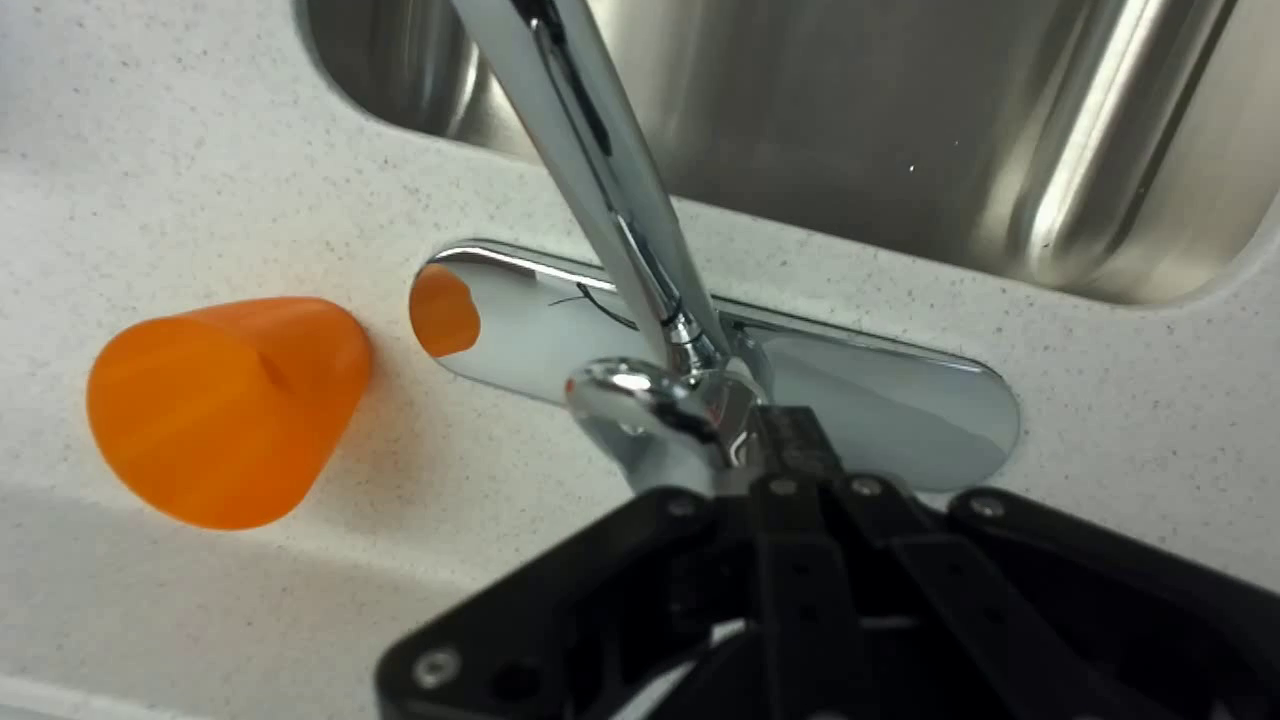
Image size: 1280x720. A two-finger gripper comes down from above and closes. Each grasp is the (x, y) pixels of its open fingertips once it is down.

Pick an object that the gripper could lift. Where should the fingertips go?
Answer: [[170, 296], [330, 488]]

